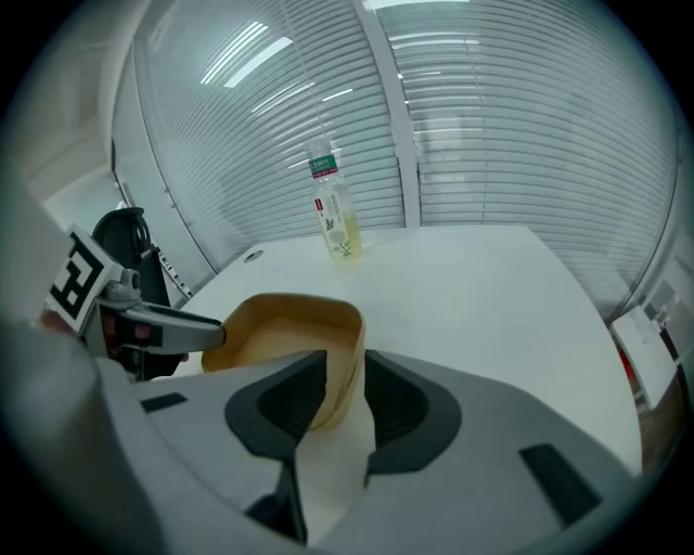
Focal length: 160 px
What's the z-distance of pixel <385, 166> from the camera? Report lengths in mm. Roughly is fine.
Pixel <385, 166> appears at a camera distance of 307 millimetres.

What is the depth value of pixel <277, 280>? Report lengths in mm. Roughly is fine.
The distance between the camera and pixel <277, 280> comes out to 312 millimetres.

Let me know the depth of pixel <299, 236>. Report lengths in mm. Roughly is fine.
The depth of pixel <299, 236> is 495 millimetres.

